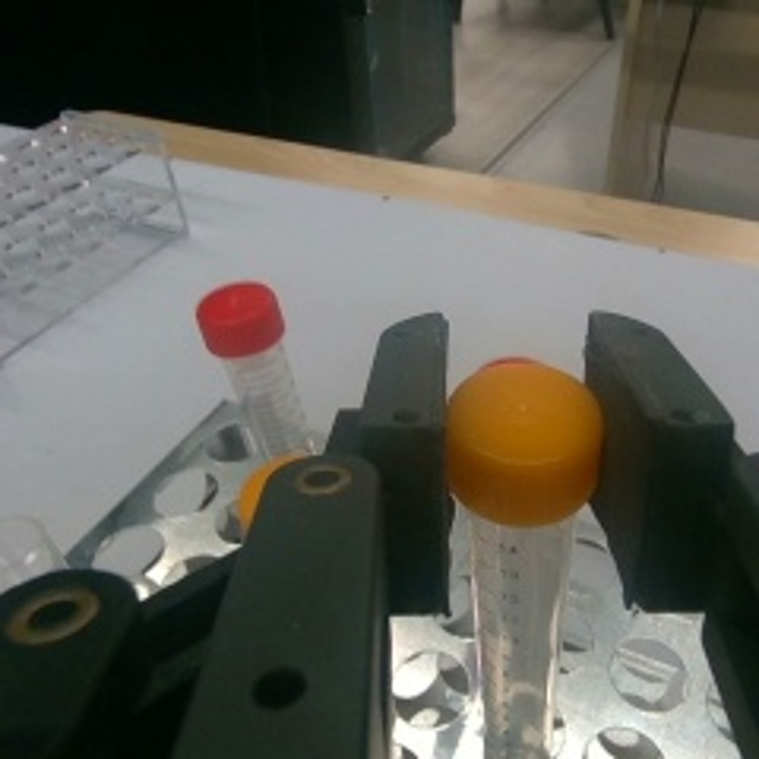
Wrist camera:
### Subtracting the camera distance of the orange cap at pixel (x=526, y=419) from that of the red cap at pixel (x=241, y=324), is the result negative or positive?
positive

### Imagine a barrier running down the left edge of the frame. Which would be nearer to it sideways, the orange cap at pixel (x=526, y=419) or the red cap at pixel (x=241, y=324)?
the red cap

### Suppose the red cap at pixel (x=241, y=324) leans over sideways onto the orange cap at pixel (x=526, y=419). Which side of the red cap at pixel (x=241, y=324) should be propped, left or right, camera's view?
right

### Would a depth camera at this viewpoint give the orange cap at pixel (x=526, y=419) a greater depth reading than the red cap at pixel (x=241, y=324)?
no

